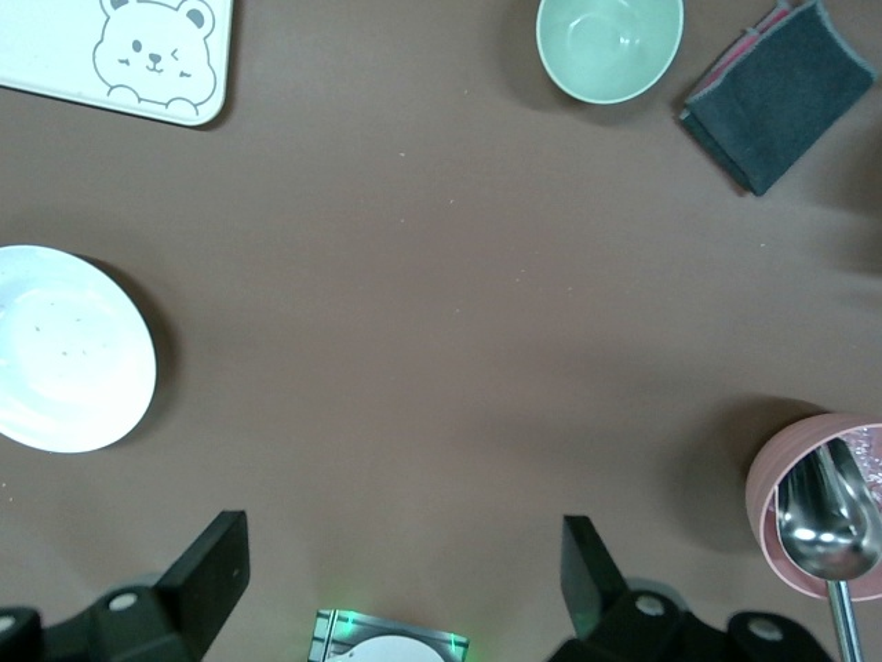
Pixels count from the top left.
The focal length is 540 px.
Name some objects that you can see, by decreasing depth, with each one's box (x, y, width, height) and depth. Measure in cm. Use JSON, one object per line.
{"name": "white plate", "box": [0, 245, 156, 207], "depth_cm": 57.7}
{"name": "metal spoon", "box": [777, 439, 105, 223], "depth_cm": 53.9}
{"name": "pink cup", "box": [746, 414, 136, 187], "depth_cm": 52.2}
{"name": "white bear tray", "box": [0, 0, 233, 126], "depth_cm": 49.9}
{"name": "dark green cloth", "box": [681, 0, 195, 196], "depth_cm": 48.5}
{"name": "green bowl", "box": [536, 0, 148, 103], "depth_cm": 48.3}

